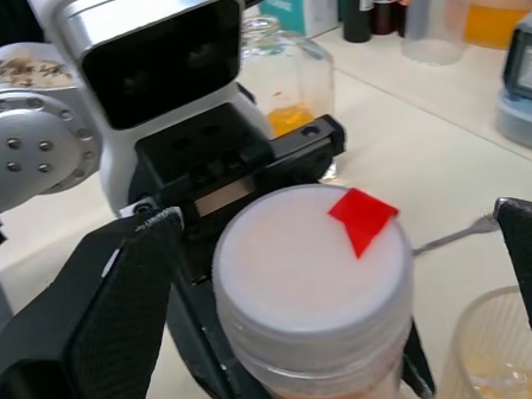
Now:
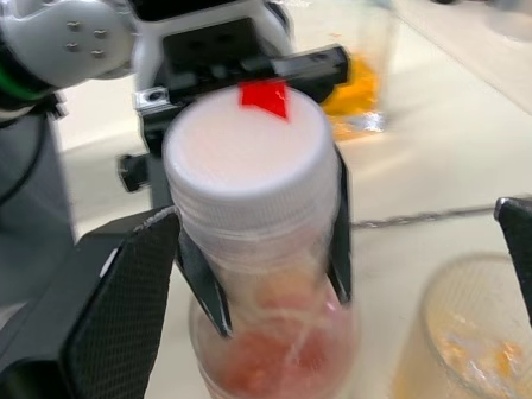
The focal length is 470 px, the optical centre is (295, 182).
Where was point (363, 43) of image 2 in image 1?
[305, 95]
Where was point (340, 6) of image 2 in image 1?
[276, 64]
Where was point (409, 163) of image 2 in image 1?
hidden
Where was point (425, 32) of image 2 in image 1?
[351, 72]
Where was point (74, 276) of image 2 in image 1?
on the gripper
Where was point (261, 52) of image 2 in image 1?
[242, 133]
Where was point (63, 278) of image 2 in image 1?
on the gripper
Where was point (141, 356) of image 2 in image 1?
on the gripper
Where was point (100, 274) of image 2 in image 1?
on the gripper
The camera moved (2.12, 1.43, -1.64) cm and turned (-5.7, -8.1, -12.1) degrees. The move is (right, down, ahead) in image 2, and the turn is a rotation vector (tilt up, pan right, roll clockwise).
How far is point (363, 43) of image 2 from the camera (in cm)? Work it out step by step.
In image 1: (305, 95)
Lens distortion: small
With the camera's turn undone = (305, 95) rotated by (5.7, 8.1, 12.1) degrees = (397, 55)
Disparity in x = 397 − 363 = 34 px
Pixels from centre = 397 − 295 = 102 px
Depth = (focal length × move right − pixels from centre × move ahead) ÷ disparity = (470 × 2.12 − 102 × (-1.64)) ÷ 34 = (996.4 − (-167.28)) ÷ 34 = 1163.68 ÷ 34 = 34.2 cm
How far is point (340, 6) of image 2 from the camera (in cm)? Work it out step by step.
In image 1: (276, 64)
Lens distortion: small
With the camera's turn undone = (276, 64) rotated by (5.7, 8.1, 12.1) degrees = (374, 18)
Disparity in x = 374 − 340 = 34 px
Pixels from centre = 374 − 295 = 79 px
Depth = (focal length × move right − pixels from centre × move ahead) ÷ disparity = (470 × 2.12 − 79 × (-1.64)) ÷ 34 = (996.4 − (-129.56)) ÷ 34 = 1125.96 ÷ 34 = 33.1 cm
